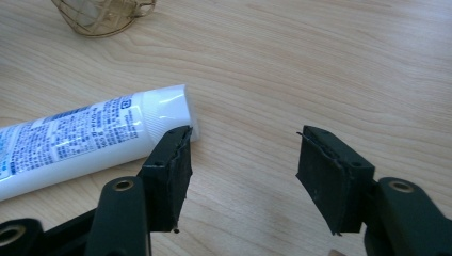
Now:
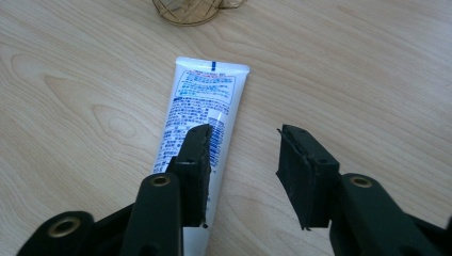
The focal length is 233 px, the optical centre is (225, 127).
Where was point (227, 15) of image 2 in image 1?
[139, 23]
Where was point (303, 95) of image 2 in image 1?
[209, 82]
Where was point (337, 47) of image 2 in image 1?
[244, 37]
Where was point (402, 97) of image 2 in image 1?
[306, 71]
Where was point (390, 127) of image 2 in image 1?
[294, 99]
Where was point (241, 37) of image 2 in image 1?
[152, 40]
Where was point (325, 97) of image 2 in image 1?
[231, 81]
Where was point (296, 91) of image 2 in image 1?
[203, 79]
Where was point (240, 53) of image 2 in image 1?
[150, 54]
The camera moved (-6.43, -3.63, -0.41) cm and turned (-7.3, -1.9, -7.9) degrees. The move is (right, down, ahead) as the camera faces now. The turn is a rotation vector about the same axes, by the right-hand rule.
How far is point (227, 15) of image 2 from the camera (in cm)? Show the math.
In image 1: (139, 23)
Lens distortion: small
With the camera's turn undone = (139, 23) rotated by (7.3, 1.9, 7.9) degrees = (160, -25)
Disparity in x = 160 - 227 = -67 px
Pixels from centre = 160 - 225 = -65 px
Depth = (focal length * move right - pixels from centre * move ahead) / disparity = (233 * (-6.43) - (-65) * (-0.41)) / (-67) = (-1498.19 - 26.65) / (-67) = -1524.84 / (-67) = 22.8 cm
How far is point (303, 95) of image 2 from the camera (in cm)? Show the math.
In image 1: (209, 82)
Lens distortion: small
With the camera's turn undone = (209, 82) rotated by (7.3, 1.9, 7.9) degrees = (225, 49)
Disparity in x = 225 - 303 = -78 px
Pixels from centre = 225 - 225 = 0 px
Depth = (focal length * move right - pixels from centre * move ahead) / disparity = (233 * (-6.43) - 0 * (-0.41)) / (-78) = (-1498.19 - 0) / (-78) = -1498.19 / (-78) = 19.2 cm
